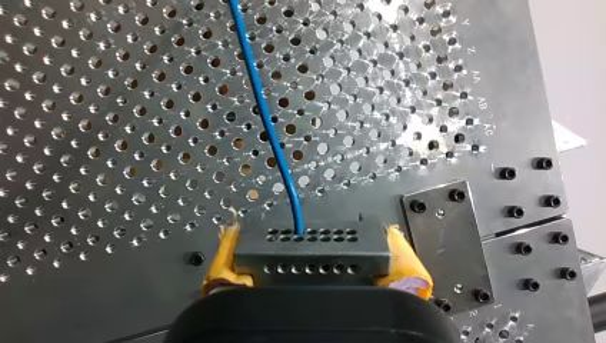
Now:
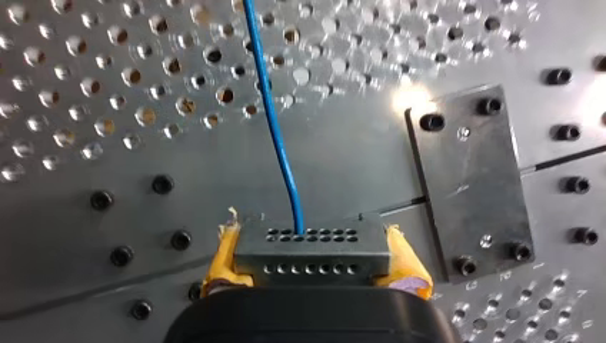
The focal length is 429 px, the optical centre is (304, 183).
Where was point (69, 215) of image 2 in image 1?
[171, 267]
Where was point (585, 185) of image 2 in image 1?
[528, 248]
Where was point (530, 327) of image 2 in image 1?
out of view
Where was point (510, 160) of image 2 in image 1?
[474, 231]
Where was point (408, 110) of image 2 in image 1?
[401, 197]
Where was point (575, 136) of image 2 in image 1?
[520, 214]
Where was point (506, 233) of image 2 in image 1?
[472, 283]
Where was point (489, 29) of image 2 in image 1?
[457, 142]
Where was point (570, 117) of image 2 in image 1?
[516, 201]
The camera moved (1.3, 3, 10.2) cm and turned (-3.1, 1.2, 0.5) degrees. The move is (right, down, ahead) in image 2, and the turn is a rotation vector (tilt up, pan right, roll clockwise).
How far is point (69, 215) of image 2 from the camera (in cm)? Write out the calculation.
In image 1: (171, 267)
Lens distortion: small
With the camera's turn undone = (171, 267) rotated by (3.1, -1.2, -0.5) degrees = (163, 245)
Parallax in x = 163 - 69 = 94 px
Pixels from centre = 163 - 304 = -141 px
Depth = (focal length · move right - pixels from centre · move ahead) / parallax = (429 · 1.3 - (-141) · 10.2) / 94 = (557.7 - (-1438.2)) / 94 = 1995.9 / 94 = 21.2 cm
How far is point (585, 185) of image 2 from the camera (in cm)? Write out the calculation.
In image 1: (528, 248)
Lens distortion: small
With the camera's turn undone = (528, 248) rotated by (3.1, -1.2, -0.5) degrees = (516, 222)
Parallax in x = 516 - 585 = -69 px
Pixels from centre = 516 - 304 = 212 px
Depth = (focal length · move right - pixels from centre · move ahead) / parallax = (429 · 1.3 - 212 · 10.2) / (-69) = (557.7 - 2162.4) / (-69) = -1604.7 / (-69) = 23.3 cm
